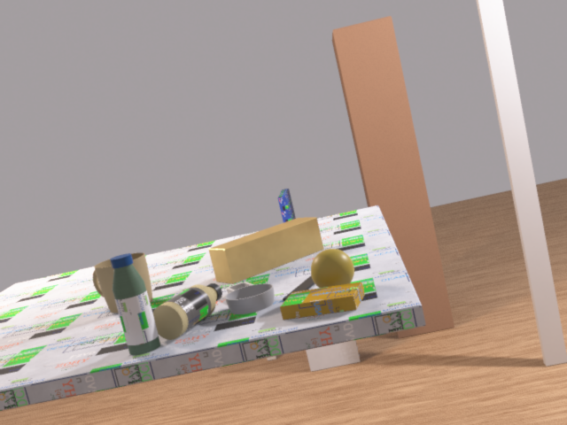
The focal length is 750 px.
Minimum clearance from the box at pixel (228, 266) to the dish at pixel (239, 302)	154 mm
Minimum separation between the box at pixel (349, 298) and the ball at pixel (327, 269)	11 mm
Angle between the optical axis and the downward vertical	82°
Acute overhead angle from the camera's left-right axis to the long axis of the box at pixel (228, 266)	36°
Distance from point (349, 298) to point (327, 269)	94 mm
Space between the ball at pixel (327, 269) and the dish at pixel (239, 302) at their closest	64 mm
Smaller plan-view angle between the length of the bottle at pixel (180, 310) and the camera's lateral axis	65°
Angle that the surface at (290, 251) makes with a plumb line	0°
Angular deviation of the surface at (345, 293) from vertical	89°
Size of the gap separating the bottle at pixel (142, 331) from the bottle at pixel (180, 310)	8 mm
